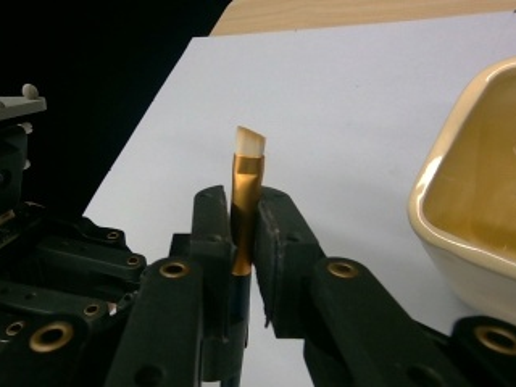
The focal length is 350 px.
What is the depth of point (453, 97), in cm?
25.2
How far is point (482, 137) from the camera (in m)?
0.154
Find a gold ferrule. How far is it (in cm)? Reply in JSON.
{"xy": [249, 165], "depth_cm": 9.6}
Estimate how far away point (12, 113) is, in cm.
13.2
